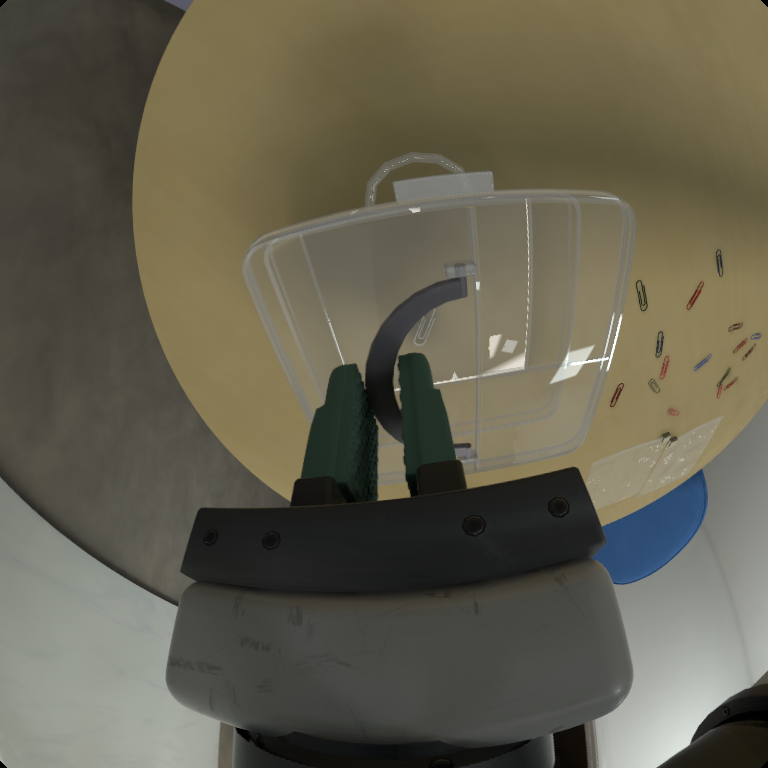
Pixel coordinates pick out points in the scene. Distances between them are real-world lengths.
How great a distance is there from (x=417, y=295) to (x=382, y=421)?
0.06m

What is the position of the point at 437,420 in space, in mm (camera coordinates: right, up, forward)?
(15, -10, 89)

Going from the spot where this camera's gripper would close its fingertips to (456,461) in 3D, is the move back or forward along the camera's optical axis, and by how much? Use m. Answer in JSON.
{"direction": "back", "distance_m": 0.055}

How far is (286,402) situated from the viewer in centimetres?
23.7

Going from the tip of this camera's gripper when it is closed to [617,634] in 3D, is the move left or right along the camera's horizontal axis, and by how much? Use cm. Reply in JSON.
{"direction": "right", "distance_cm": 3.8}

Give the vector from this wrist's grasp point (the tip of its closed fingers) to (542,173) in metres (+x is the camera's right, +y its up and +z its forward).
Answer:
(0.084, 0.117, 0.002)

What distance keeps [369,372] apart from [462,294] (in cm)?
4.4

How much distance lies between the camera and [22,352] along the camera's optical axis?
0.23 meters

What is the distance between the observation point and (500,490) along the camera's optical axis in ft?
0.20

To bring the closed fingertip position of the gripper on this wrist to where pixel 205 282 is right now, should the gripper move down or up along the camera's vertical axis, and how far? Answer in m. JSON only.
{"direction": "up", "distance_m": 0.067}

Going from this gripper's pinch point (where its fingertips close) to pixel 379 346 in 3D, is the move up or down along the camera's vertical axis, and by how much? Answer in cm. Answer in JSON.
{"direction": "up", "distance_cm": 1.8}

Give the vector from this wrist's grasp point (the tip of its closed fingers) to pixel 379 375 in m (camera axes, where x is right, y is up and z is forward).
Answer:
(-0.003, 0.008, -0.011)

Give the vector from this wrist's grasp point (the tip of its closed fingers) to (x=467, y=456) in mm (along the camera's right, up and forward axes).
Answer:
(40, -31, 22)

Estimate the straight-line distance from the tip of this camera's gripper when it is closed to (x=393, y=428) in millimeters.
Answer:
17

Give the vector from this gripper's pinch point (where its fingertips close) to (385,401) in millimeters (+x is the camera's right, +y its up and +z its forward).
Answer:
(-1, -2, -3)

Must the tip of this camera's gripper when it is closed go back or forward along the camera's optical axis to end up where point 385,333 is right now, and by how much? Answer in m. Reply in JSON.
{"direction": "back", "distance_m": 0.023}

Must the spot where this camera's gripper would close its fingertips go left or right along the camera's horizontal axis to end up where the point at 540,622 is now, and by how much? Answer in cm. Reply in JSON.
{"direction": "right", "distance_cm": 2.5}

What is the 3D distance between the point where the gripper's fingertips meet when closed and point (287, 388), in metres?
0.12

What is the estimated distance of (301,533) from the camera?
63mm
